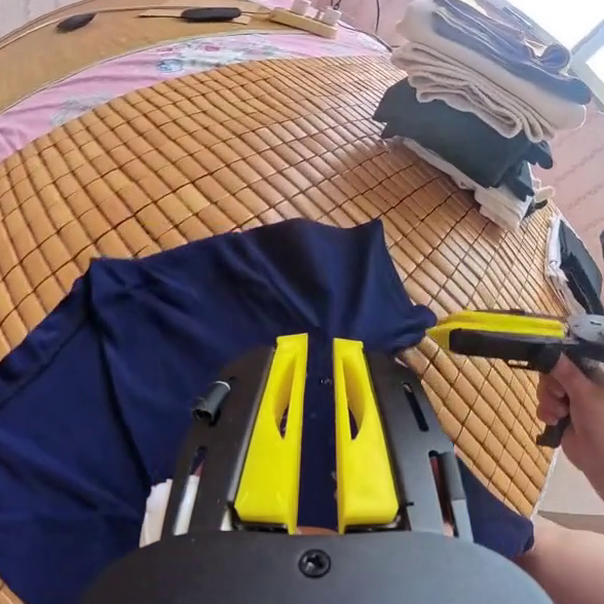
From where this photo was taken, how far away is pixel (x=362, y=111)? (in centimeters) 54.5
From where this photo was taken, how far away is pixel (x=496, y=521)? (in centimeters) 27.4
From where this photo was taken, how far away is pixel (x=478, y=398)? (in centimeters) 34.4
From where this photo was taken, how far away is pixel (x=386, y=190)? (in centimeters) 45.3
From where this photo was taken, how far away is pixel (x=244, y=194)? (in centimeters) 36.7
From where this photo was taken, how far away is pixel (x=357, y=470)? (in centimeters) 6.5
